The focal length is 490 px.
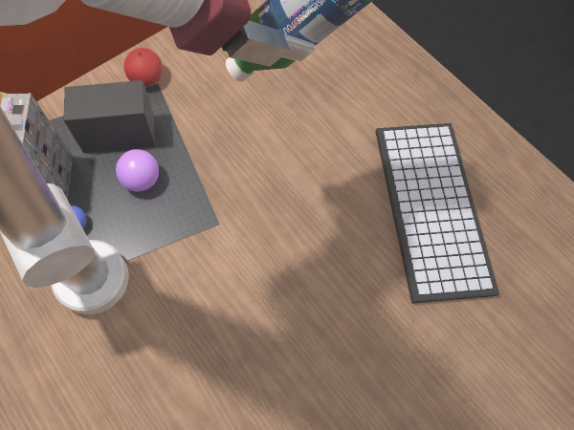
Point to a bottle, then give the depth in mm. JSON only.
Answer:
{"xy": [303, 19], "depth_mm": 458}

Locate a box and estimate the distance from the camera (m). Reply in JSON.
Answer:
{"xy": [109, 116], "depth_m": 0.725}

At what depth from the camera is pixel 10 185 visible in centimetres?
39.4

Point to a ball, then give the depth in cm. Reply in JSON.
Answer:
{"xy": [137, 170], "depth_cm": 73.4}

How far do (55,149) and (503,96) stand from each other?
176.5 centimetres

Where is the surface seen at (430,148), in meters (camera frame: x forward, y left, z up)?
(0.843, -0.239, 0.111)

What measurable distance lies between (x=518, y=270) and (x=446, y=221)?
0.430 feet

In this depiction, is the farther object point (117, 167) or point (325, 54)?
point (325, 54)

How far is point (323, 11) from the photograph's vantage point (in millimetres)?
451

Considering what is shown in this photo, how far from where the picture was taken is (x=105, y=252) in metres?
0.710

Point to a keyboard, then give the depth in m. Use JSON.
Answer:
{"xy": [434, 214], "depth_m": 0.797}

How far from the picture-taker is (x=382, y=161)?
84.1 cm

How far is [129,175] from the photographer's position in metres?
0.735

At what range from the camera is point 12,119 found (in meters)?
0.625

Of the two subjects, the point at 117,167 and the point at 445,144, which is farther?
the point at 445,144

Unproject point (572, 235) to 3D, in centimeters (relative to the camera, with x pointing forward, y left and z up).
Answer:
(82.0, -45.3, -3.3)

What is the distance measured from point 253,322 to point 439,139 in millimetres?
437

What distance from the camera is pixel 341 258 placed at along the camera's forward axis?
775mm

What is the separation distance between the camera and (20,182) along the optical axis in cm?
40.5

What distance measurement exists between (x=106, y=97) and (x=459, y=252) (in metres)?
0.591
